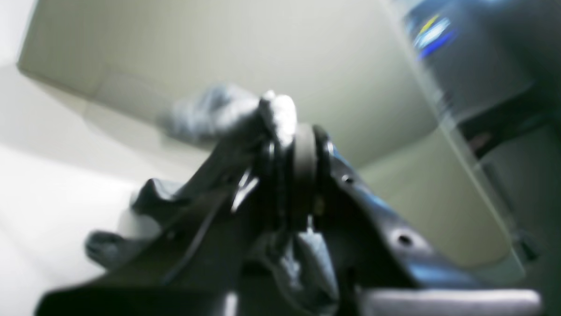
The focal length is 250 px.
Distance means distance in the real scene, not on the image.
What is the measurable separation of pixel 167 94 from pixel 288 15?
248 mm

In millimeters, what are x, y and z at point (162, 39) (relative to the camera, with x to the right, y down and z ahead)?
(-174, -176, 380)

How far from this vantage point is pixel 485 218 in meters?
0.656

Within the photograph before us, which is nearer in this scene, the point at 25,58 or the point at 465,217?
the point at 25,58

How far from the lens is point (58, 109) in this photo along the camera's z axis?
42.2cm

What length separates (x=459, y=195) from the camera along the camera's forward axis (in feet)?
2.308

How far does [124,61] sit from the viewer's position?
401mm

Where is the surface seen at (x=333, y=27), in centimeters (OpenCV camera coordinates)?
(8.6, -21.0, 40.4)

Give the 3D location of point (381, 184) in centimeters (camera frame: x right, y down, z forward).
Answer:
(34.8, 9.0, 85.6)

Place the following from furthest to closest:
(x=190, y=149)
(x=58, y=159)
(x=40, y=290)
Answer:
(x=190, y=149), (x=58, y=159), (x=40, y=290)

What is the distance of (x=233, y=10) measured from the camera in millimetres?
363

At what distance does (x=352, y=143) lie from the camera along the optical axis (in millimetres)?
659

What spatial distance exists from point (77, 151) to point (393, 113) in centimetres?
62.3

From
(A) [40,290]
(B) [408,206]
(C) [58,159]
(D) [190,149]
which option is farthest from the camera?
(B) [408,206]

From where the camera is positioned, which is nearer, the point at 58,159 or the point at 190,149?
the point at 58,159

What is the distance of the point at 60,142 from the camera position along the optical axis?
0.401 metres

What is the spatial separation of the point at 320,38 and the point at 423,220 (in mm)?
631

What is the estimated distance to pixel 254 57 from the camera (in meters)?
0.424

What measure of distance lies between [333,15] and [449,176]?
605 mm

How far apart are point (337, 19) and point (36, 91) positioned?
490mm

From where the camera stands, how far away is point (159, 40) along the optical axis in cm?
38.2

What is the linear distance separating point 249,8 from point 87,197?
1.216 feet
